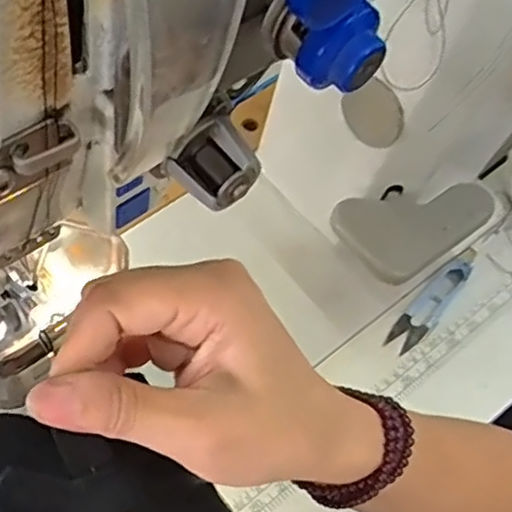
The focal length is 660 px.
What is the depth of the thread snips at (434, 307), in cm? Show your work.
Edges: (475, 252), (399, 353)
Physical span ≈ 10.0 cm
Span in the image = √((475 − 399)² + (353 − 252)²) = 126 px
Depth = focal length × physical span ÷ span in the image = 660 × 10.0 ÷ 126 = 52.4 cm
